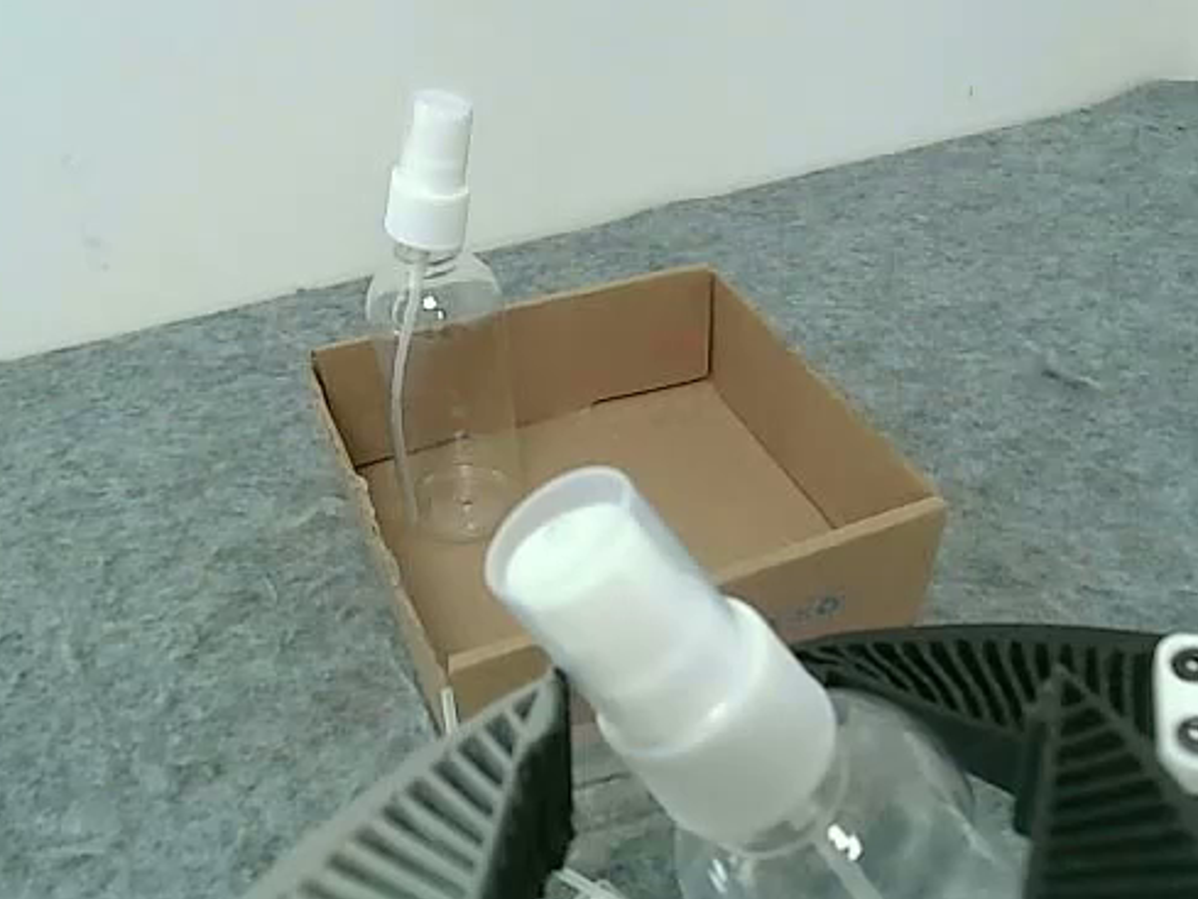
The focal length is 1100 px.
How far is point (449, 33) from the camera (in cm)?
47.6
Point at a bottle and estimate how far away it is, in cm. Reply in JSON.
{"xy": [434, 300], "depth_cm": 33.7}
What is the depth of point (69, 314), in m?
0.462
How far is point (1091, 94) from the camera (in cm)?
72.1
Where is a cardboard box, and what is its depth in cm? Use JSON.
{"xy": [657, 378], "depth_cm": 45.1}
